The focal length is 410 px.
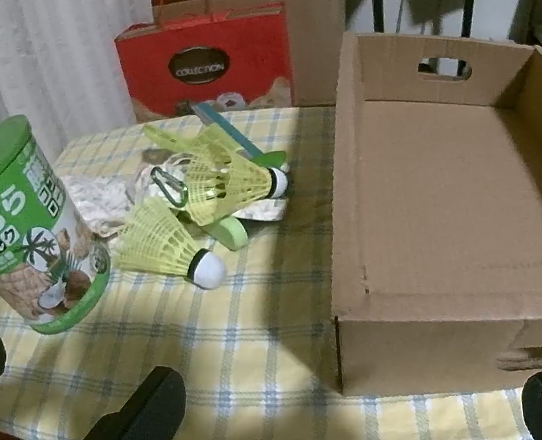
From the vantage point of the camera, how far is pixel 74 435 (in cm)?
22.3

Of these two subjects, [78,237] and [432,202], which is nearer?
[78,237]

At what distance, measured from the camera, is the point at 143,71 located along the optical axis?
715 mm

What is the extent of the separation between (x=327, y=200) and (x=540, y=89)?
27.7 cm

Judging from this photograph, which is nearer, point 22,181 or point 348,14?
point 22,181

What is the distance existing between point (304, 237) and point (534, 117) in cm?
30.4

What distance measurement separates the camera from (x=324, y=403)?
8.62 inches

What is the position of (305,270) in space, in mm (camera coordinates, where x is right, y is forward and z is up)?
(26, 298, -37)

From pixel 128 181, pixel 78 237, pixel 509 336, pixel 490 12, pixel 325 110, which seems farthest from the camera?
pixel 490 12

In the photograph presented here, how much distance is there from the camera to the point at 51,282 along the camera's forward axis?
0.877ft

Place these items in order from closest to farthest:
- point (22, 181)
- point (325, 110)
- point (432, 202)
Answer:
point (22, 181) → point (432, 202) → point (325, 110)

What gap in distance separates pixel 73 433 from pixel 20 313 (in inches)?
4.26

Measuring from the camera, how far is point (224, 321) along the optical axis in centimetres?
27.7

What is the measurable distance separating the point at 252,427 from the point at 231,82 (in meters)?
0.631

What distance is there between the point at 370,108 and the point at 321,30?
35.2cm

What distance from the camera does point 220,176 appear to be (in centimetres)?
32.6

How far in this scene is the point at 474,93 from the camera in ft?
1.402

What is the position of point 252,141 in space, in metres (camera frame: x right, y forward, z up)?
(-0.021, 0.437, 0.084)

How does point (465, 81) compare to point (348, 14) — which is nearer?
point (465, 81)

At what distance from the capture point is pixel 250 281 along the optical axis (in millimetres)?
299

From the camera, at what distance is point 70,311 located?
11.34 inches

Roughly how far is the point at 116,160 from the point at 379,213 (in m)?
0.315

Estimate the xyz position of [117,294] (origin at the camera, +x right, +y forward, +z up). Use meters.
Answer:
(-0.125, 0.309, -0.056)
